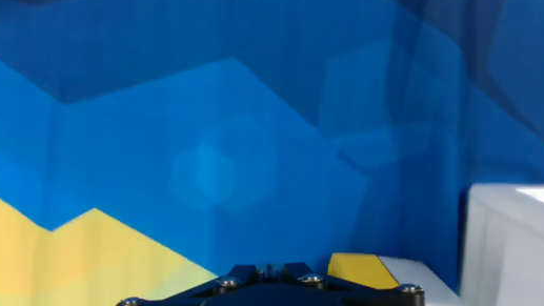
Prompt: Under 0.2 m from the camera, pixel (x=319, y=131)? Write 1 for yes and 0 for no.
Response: 0

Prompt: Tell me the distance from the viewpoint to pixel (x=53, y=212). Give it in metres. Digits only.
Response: 0.312

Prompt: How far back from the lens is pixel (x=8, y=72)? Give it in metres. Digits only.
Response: 0.292

